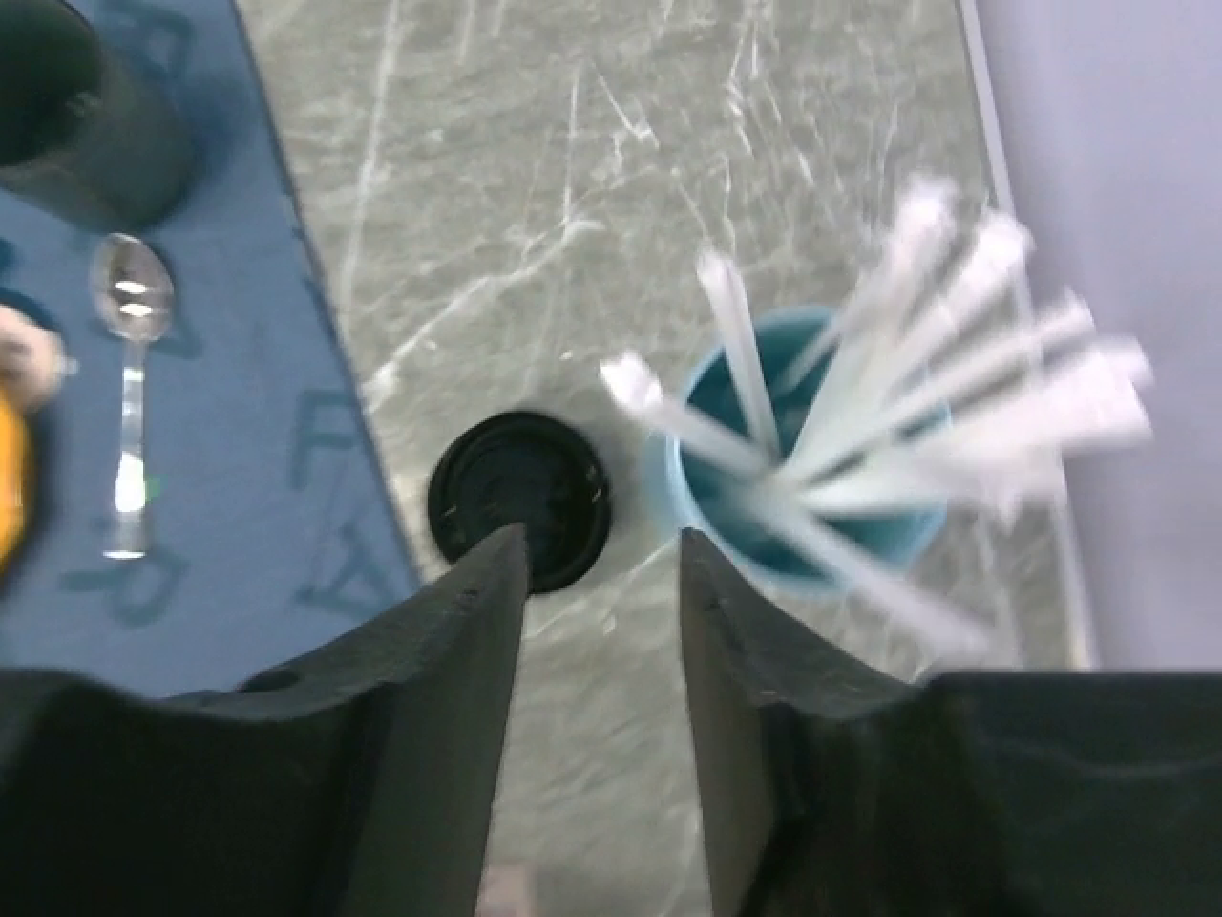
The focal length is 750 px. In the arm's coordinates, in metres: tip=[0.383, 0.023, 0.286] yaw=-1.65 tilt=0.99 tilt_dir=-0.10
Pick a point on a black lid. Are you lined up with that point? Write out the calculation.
Black lid: pixel (524, 469)
Spot straight below the gripper: (605, 541)
Offset right in the image ≈ -0.041 m
Offset up in the image ≈ 0.036 m
Image right, in the arm's axes = (cos(yaw), sin(yaw)) = (cos(-1.65), sin(-1.65)) = (-0.079, -0.997)
Image up, in the arm's axes = (-sin(yaw), cos(yaw)) = (0.997, -0.079)
Move = offset right * image right + offset up * image up = -0.041 * (-0.079, -0.997) + 0.036 * (0.997, -0.079) = (0.039, 0.038) m
New position = tip + move = (0.383, 0.023) + (0.039, 0.038) = (0.422, 0.061) m
Distance to move = sqrt(0.039^2 + 0.038^2) = 0.054 m
Lined up (within 0.02 m)? 0.054 >= 0.02, so no
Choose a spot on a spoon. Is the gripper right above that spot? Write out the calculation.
Spoon: pixel (128, 281)
Spot straight below the gripper: (605, 541)
Offset right in the image ≈ -0.259 m
Offset up in the image ≈ 0.137 m
Image right, in the arm's axes = (cos(yaw), sin(yaw)) = (cos(-1.65), sin(-1.65)) = (-0.079, -0.997)
Image up, in the arm's axes = (-sin(yaw), cos(yaw)) = (0.997, -0.079)
Move = offset right * image right + offset up * image up = -0.259 * (-0.079, -0.997) + 0.137 * (0.997, -0.079) = (0.157, 0.247) m
New position = tip + move = (0.383, 0.023) + (0.157, 0.247) = (0.540, 0.270) m
Distance to move = sqrt(0.157^2 + 0.247^2) = 0.293 m
Lined up (within 0.02 m)? 0.293 >= 0.02, so no
